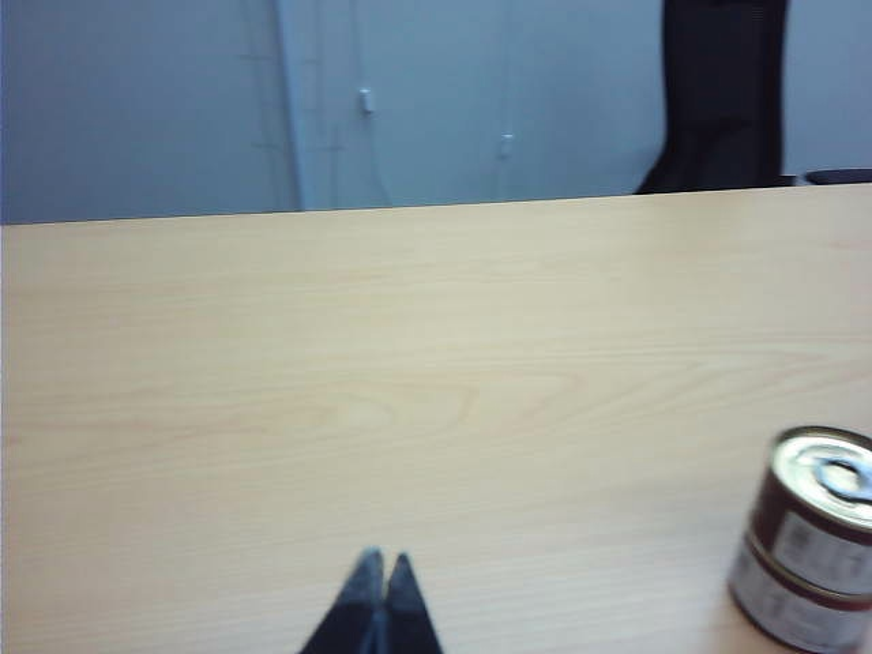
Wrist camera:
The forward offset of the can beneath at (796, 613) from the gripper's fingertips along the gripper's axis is 92 mm.
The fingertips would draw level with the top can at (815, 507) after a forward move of 103 mm.
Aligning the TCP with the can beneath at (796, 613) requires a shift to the right.
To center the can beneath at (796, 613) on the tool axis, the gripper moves 142 mm right and 131 mm down.
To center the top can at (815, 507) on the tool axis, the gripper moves 142 mm right and 87 mm down.
